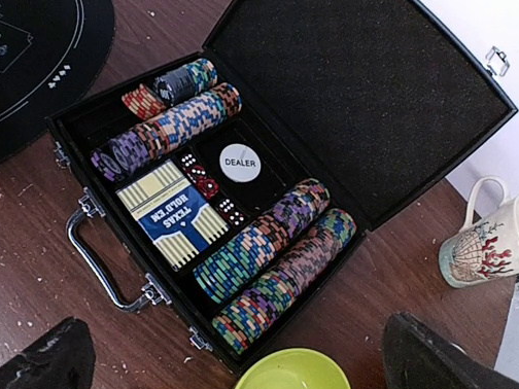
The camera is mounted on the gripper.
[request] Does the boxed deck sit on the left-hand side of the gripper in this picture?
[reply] yes
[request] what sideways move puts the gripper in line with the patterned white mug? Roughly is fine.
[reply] right: 31 centimeters
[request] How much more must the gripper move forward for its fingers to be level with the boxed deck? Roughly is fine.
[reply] ~20 centimeters
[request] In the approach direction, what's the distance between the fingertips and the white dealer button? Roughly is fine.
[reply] ~28 centimeters
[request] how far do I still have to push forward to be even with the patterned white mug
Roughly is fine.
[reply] ~19 centimeters
